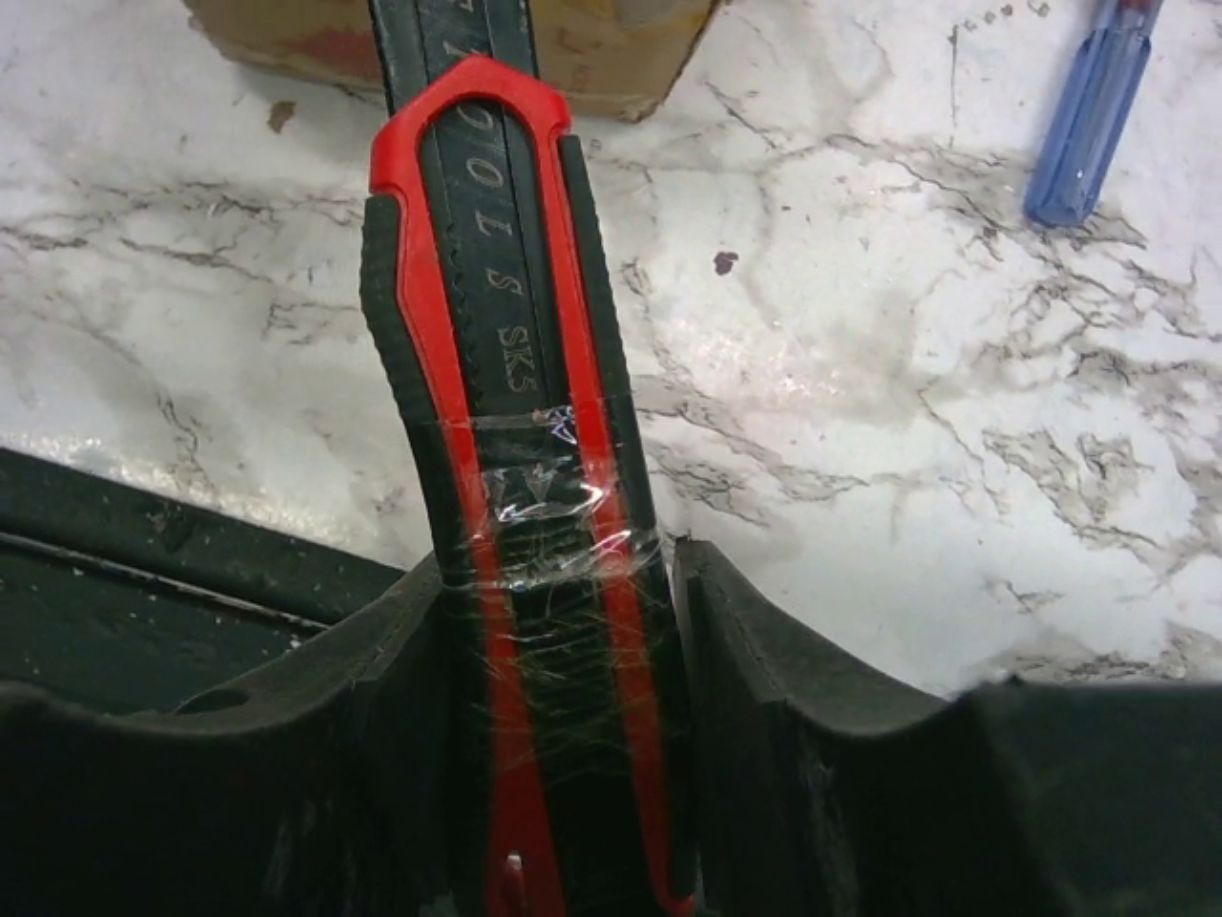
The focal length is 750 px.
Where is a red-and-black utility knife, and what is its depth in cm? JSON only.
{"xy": [485, 287], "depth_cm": 9.6}
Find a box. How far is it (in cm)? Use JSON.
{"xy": [617, 56], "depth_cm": 21.2}
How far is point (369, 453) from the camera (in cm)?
25.7
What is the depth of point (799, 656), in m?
0.09
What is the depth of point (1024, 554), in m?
0.29
